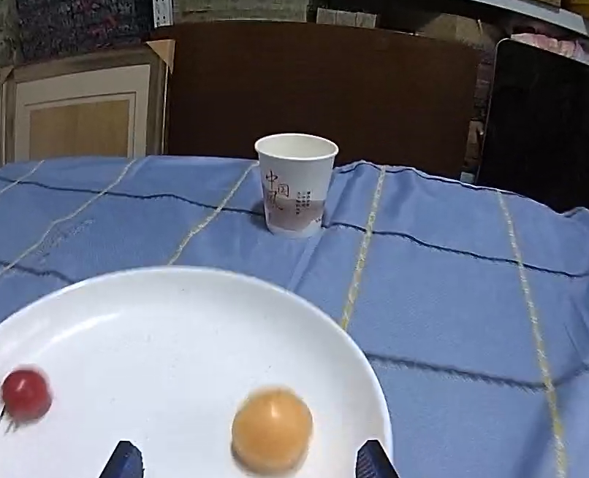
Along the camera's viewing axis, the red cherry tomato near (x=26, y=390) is 21 cm out.
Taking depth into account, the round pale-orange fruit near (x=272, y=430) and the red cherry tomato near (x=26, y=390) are 14 cm apart.
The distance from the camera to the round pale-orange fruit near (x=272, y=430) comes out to 20 cm.
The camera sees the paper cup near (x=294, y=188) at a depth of 39 cm.
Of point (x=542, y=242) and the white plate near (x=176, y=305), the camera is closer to the white plate near (x=176, y=305).
